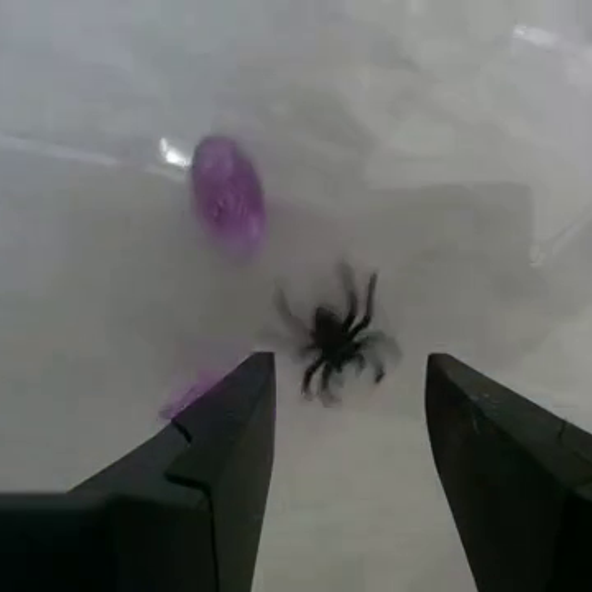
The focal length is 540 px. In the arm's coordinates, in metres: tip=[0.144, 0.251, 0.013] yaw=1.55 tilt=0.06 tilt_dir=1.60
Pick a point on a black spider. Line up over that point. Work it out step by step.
Black spider: pixel (341, 344)
Where the gripper would land: (349, 327)
Offset right in the picture: about -0.002 m
Offset up in the picture: about -0.005 m
Picture right, in the arm's axes = (cos(yaw), sin(yaw)) = (cos(1.55), sin(1.55)) = (0.021, 1.000)
Picture up, in the arm's axes = (-sin(yaw), cos(yaw)) = (-1.000, 0.021)
Move = offset right * picture right + offset up * picture up = -0.002 * (0.021, 1.000) + (-0.005) * (-1.000, 0.021) = (0.005, -0.002) m
Goal = tip + move = (0.144, 0.251) + (0.005, -0.002) = (0.149, 0.249) m
Length of the move = sqrt(0.005^2 + (-0.002)^2) = 0.005 m
Already lined up (within 0.02 m)? 0.005 < 0.02, so yes
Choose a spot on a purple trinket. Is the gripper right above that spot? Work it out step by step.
Purple trinket: pixel (227, 194)
Where the gripper would land: (349, 327)
Offset right in the picture: about -0.029 m
Offset up in the picture: about 0.033 m
Picture right, in the arm's axes = (cos(yaw), sin(yaw)) = (cos(1.55), sin(1.55)) = (0.021, 1.000)
Picture up, in the arm's axes = (-sin(yaw), cos(yaw)) = (-1.000, 0.021)
Move = offset right * picture right + offset up * picture up = -0.029 * (0.021, 1.000) + 0.033 * (-1.000, 0.021) = (-0.034, -0.028) m
Goal = tip + move = (0.144, 0.251) + (-0.034, -0.028) = (0.110, 0.223) m
Length of the move = sqrt((-0.034)^2 + (-0.028)^2) = 0.044 m
Lined up (within 0.02 m)? 0.044 >= 0.02, so no
